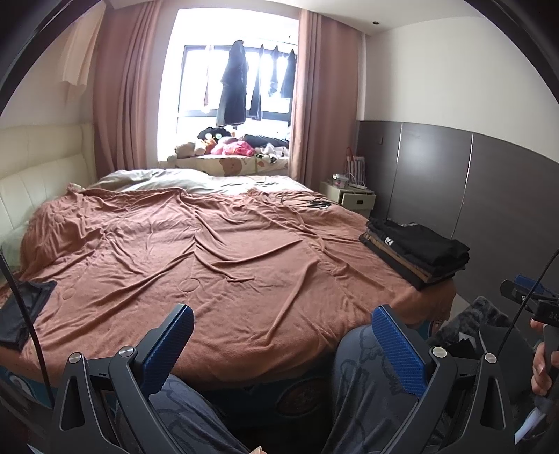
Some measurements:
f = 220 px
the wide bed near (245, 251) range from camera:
27 in
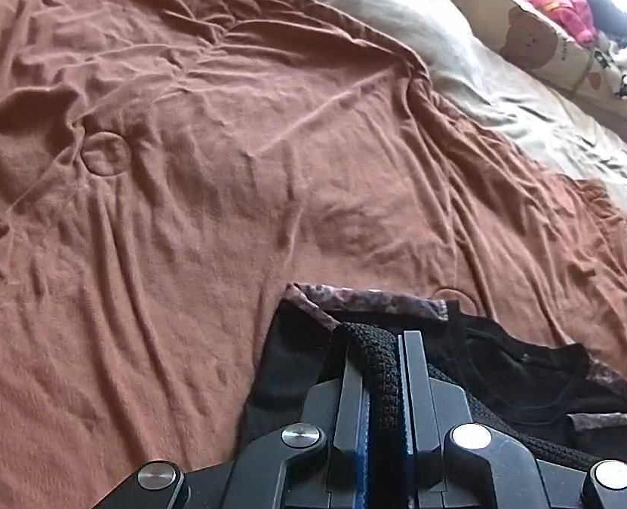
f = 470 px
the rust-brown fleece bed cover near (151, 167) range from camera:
17 in
